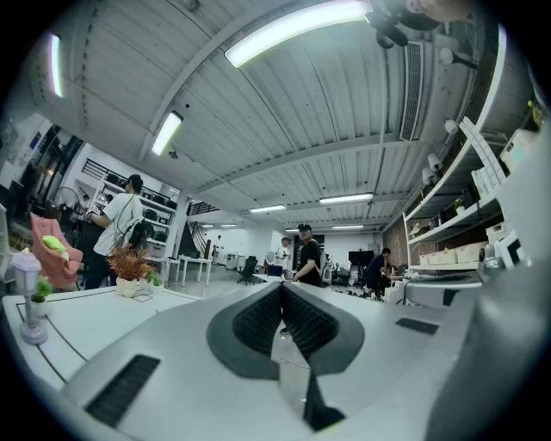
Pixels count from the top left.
[INFO] farther item, the spot at (157, 217) vs the spot at (200, 148): the spot at (157, 217)
[INFO] depth at the spot at (315, 144): 193 centimetres
[INFO] distant one of the spot at (337, 189), the spot at (320, 109): the spot at (337, 189)
[INFO] distance from the spot at (200, 148) to the spot at (211, 120): 77 centimetres
[INFO] the spot at (157, 217) ↔ the spot at (320, 109) distance: 389 centimetres
[INFO] camera proximity the spot at (358, 114) vs the spot at (211, 120): the spot at (358, 114)
[INFO] Distance (the spot at (337, 189), the spot at (358, 114)): 198 centimetres
